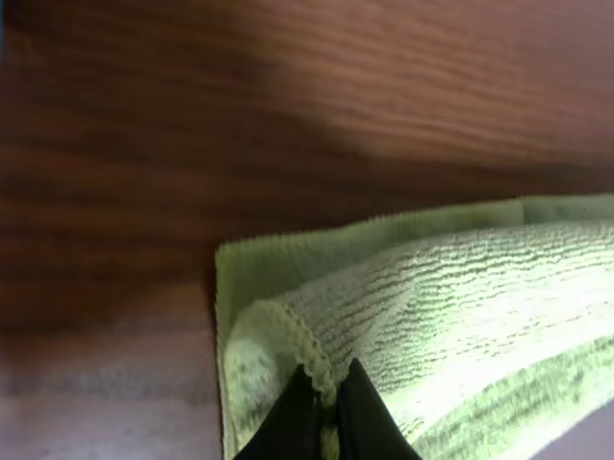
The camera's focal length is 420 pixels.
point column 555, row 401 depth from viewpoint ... 187mm.
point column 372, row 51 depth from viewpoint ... 153mm.
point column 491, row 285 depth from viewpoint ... 134mm.
